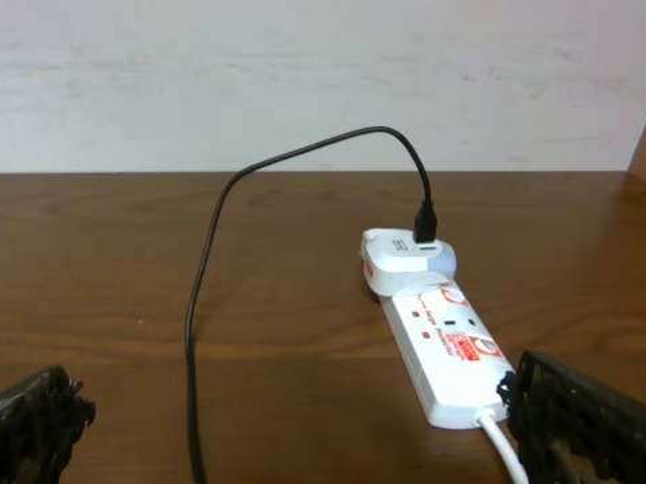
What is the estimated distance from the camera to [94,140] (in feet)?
1.849

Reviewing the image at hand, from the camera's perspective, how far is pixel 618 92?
2.116 feet

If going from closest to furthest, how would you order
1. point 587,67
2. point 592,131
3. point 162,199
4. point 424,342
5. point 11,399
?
point 11,399
point 424,342
point 162,199
point 587,67
point 592,131

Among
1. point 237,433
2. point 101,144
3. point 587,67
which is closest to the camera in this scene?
point 237,433

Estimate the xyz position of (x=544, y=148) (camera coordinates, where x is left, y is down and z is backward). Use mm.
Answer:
(-324, -139, -675)

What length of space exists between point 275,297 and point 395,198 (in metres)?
0.255

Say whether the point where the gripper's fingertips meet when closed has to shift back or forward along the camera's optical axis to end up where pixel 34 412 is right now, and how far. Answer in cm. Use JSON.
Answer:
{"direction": "back", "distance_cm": 2.1}

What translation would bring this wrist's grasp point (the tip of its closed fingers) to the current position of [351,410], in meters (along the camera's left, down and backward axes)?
(-0.028, 0.077, -0.198)

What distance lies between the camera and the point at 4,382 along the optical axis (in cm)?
28.1

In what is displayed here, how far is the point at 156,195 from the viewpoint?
537 mm

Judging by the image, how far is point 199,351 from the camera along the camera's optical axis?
0.323 meters

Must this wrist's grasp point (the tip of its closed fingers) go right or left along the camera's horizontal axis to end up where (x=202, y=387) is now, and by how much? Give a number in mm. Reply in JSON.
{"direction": "left", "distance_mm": 74}

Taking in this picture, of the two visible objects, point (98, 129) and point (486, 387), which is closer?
point (486, 387)

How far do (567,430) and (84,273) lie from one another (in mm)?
411

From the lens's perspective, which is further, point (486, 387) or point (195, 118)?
point (195, 118)

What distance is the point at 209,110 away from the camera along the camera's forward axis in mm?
569

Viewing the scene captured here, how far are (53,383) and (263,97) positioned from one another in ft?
1.764

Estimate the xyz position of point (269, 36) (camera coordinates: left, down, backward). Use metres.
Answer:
(0.067, -0.254, -0.534)

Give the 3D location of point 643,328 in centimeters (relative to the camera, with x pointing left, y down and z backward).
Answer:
(-26.8, 7.3, -39.2)

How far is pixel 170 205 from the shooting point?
0.518 metres

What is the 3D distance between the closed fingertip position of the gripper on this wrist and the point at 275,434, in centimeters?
19.7

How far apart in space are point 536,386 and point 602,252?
0.482m

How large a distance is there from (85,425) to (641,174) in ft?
2.631

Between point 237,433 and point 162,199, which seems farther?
point 162,199

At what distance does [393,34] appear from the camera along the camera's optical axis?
1.826 ft

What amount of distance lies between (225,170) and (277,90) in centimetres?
13.3

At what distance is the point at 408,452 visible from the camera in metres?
0.270
